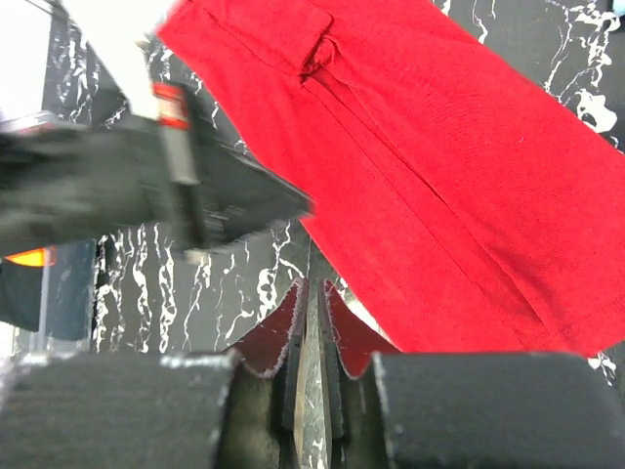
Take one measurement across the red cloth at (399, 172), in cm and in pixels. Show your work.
Actual size ≈ 24.3 cm
Edge pixels: (314, 239), (522, 77)
Apparent size = sqrt((522 - 314)^2 + (239 - 77)^2) = 264 px
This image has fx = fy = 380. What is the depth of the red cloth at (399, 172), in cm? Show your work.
Depth = focal length * actual size / apparent size = 380 * 24.3 / 264 = 35.0 cm
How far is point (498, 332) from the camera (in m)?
0.321
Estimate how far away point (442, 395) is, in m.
0.033
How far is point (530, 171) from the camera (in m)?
0.321
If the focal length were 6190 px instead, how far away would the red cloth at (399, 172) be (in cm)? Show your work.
Depth = focal length * actual size / apparent size = 6190 * 24.3 / 264 = 569.8 cm
